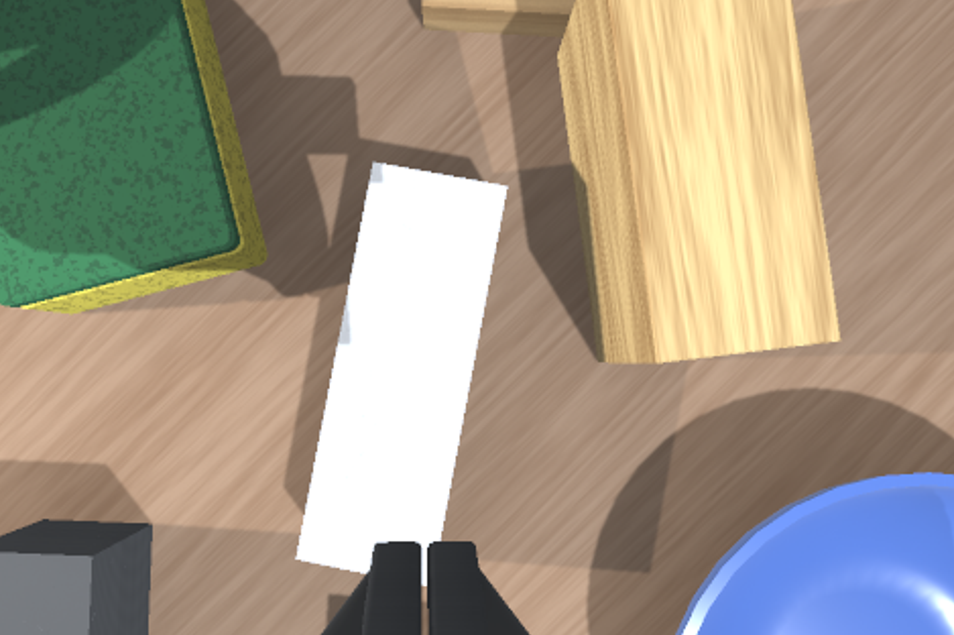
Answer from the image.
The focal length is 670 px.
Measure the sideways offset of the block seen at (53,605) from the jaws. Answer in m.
left 0.093 m
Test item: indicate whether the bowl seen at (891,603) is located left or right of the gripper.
right
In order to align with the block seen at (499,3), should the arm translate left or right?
right
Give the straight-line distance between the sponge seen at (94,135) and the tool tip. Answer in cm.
14.5 cm
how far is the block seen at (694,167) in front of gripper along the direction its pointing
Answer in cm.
5.9 cm
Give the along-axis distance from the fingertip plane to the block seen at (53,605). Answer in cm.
6.7 cm
